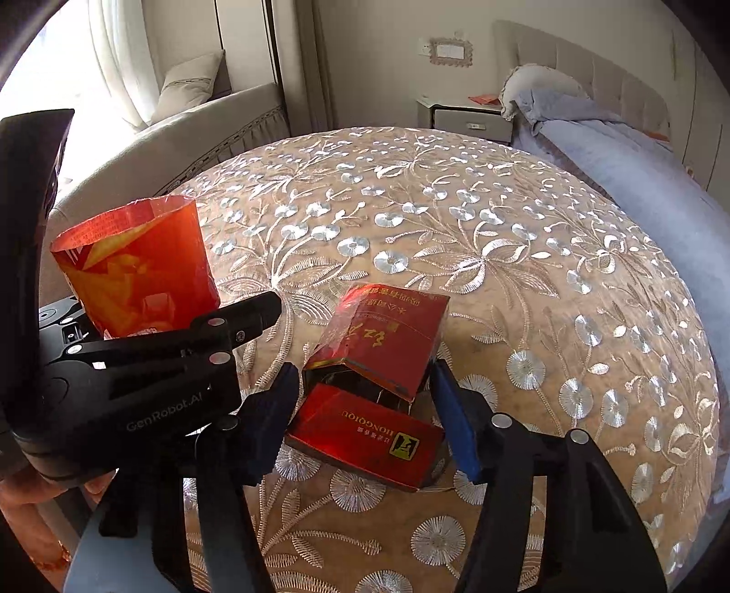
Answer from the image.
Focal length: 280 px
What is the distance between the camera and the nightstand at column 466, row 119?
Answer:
113.2 cm.
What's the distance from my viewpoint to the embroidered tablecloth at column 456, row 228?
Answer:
21.9 cm.
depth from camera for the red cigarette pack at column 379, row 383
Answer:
10.4 cm.
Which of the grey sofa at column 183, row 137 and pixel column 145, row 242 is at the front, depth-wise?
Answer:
Pixel column 145, row 242.
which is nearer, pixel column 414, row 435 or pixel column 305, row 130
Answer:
Pixel column 414, row 435.
